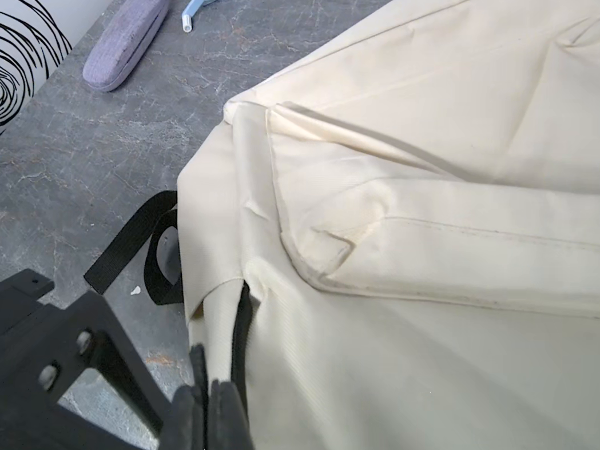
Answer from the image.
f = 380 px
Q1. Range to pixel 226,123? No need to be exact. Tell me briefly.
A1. Somewhere near 33 centimeters.

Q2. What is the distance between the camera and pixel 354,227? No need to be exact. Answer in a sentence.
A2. I'd say 26 centimeters.

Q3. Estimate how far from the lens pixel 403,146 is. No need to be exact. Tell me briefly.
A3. 29 centimeters.

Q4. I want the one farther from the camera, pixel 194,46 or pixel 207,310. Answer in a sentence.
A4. That's pixel 194,46.

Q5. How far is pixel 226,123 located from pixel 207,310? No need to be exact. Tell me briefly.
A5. Roughly 16 centimeters.

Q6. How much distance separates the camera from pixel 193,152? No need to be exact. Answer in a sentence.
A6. Pixel 193,152 sits about 38 centimeters away.

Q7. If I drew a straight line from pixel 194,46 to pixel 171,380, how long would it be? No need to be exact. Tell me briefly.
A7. 35 centimeters

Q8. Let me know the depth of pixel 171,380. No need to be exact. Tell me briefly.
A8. About 30 centimeters.

